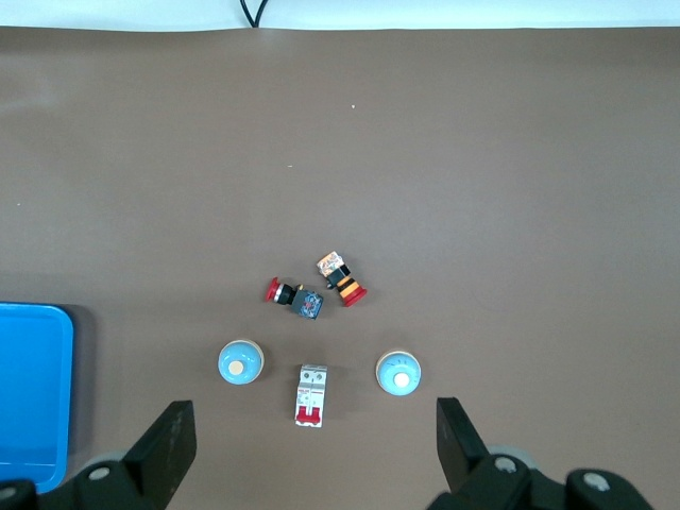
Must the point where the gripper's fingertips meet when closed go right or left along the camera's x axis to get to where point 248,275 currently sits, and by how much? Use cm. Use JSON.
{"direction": "left", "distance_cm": 12.7}

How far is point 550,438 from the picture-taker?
1.976 ft

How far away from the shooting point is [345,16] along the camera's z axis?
0.606m

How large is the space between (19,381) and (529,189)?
0.802m

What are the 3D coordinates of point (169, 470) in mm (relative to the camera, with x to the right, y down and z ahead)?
(-54, 67, 127)

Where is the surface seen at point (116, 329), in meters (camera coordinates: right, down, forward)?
(-0.334, 0.108, 0.603)

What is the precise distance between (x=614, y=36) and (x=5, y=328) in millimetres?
995

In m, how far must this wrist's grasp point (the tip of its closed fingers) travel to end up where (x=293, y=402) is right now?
0.470

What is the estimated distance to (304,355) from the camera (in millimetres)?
603

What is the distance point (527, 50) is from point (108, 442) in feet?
2.782

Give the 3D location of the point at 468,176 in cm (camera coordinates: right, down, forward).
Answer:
(18.4, -11.7, 60.2)

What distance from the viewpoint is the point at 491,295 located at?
1.976 ft

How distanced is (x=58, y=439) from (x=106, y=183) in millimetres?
369

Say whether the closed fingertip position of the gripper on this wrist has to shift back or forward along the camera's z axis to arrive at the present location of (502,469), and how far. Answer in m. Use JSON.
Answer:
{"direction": "back", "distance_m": 0.061}

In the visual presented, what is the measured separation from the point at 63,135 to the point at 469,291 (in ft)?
2.107

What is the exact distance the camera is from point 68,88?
0.603 metres

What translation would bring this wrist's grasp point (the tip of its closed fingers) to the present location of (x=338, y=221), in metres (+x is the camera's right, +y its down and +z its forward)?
(0.005, -0.111, 0.439)

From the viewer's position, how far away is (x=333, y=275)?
1.892ft

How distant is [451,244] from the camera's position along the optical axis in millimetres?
602

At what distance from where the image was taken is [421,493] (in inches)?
23.75

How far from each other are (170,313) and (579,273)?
0.605 m

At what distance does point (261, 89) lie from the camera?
0.603m
